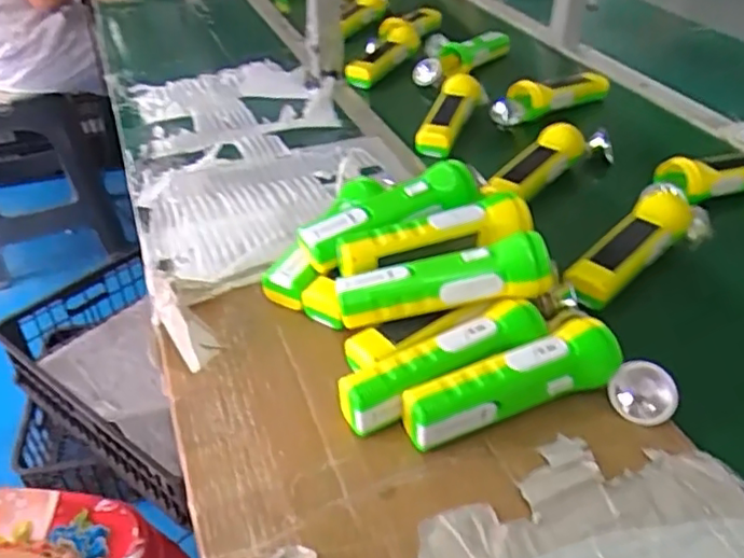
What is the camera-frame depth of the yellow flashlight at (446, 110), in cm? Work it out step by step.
Edge pixels: (474, 77), (421, 154)
Physical span across the view ~ 11.3 cm
Span in pixels = sqrt((474 - 421)**2 + (154 - 77)**2) = 93 px
Focal length ~ 670 px
Distance from the camera = focal length * physical span / span in pixels = 670 * 11.3 / 93 = 81.4 cm
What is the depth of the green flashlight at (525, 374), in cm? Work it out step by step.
Edge pixels: (402, 419), (618, 340)
Physical span across the view ~ 16.1 cm
Span in pixels = sqrt((618 - 402)**2 + (419 - 340)**2) = 230 px
Distance from the camera = focal length * physical span / span in pixels = 670 * 16.1 / 230 = 46.9 cm
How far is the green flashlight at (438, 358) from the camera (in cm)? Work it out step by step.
Edge pixels: (342, 413), (543, 317)
Physical span across the view ~ 16.1 cm
Span in pixels = sqrt((543 - 342)**2 + (413 - 317)**2) = 223 px
Distance from the camera = focal length * physical span / span in pixels = 670 * 16.1 / 223 = 48.4 cm
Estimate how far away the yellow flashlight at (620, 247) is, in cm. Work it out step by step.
Edge pixels: (575, 295), (687, 200)
Physical span across the view ~ 12.9 cm
Span in pixels = sqrt((687 - 575)**2 + (295 - 200)**2) = 147 px
Distance from the camera = focal length * physical span / span in pixels = 670 * 12.9 / 147 = 58.8 cm
